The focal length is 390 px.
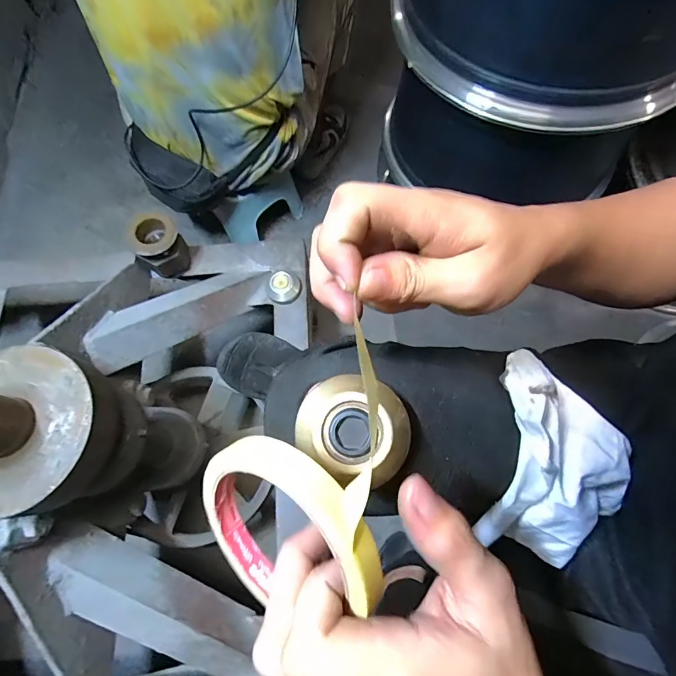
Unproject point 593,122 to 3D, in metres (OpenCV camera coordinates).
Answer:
(0.351, -0.296, 0.538)

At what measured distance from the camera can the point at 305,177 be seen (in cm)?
105.4

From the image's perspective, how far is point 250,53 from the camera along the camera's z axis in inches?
23.38

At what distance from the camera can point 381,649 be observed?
0.454ft

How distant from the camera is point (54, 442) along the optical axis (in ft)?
1.098

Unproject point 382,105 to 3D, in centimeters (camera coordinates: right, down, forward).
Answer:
(12.8, -66.9, 112.9)

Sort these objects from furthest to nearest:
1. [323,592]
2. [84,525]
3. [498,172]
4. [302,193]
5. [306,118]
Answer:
[302,193]
[306,118]
[498,172]
[84,525]
[323,592]

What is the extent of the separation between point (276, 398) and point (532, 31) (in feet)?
1.695

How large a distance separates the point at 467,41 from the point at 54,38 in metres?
1.454

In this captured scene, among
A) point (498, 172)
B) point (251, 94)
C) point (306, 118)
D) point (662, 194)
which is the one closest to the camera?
point (662, 194)

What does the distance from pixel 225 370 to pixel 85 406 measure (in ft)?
0.862

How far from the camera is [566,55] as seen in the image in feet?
1.539

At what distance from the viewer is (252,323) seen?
3.300 feet

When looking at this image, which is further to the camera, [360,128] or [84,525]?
[360,128]

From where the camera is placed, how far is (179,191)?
2.542ft

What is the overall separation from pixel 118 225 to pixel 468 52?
0.941 meters

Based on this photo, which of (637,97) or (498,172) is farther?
(498,172)

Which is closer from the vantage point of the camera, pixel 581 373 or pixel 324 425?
pixel 324 425

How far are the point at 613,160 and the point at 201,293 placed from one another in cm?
77.9

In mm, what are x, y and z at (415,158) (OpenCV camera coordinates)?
(151, -347, 761)

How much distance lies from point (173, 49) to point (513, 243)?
63.6 cm

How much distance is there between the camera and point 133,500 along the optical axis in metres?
0.575

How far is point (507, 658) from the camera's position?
15.5cm
